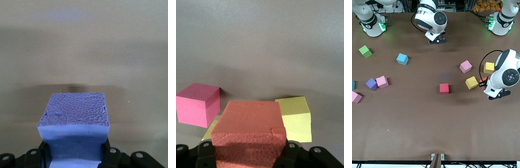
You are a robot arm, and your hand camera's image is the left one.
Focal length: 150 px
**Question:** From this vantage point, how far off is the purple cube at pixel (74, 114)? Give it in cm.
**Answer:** 13.6cm

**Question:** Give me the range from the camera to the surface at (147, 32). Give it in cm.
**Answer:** 19.1cm

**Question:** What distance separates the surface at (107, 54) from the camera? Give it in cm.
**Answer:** 20.4cm

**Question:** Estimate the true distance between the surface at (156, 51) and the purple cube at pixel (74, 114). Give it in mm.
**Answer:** 153mm

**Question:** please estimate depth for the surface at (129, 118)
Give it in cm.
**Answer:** 26.7cm

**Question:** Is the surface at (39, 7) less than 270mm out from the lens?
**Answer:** yes

